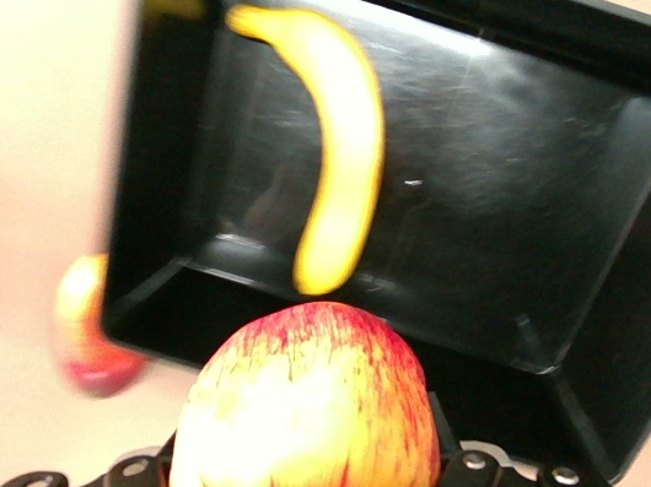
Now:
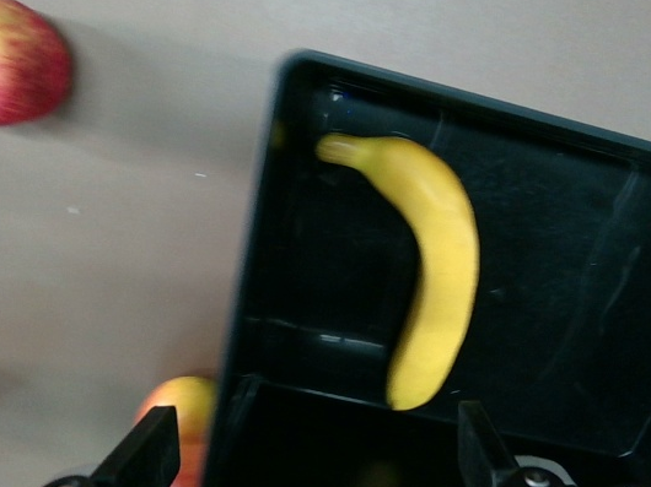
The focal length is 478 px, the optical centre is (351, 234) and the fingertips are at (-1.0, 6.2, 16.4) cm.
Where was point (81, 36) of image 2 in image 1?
out of view
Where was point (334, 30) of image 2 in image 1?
out of view
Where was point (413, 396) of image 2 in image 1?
[317, 277]
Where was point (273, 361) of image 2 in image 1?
[198, 244]
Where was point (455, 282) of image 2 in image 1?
[354, 156]
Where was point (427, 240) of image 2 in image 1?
[328, 113]
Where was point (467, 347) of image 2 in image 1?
[385, 240]
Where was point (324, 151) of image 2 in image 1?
[236, 21]
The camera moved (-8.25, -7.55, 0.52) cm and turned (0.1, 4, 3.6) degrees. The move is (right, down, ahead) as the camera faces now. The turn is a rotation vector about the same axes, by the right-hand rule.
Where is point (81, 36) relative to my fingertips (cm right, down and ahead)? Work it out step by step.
In image 1: out of view, so can't triangulate
Depth by eye: about 27.6 cm
Right of the camera: about -15.8 cm
Down from the camera: about -11.6 cm
From the fingertips = (right, down, depth) - fingertips = (-15.8, -11.6, 27.6) - (-1.0, 6.2, 16.4) = (-14.8, -17.8, 11.2) cm
Between the fingers? no
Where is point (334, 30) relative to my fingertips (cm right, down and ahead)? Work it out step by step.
In image 1: out of view, so can't triangulate
Depth by eye: about 27.5 cm
Right of the camera: about -1.0 cm
Down from the camera: about -11.9 cm
From the fingertips = (right, down, depth) - fingertips = (-1.0, -11.9, 27.5) - (-1.0, 6.2, 16.4) = (0.0, -18.1, 11.1) cm
Between the fingers? no
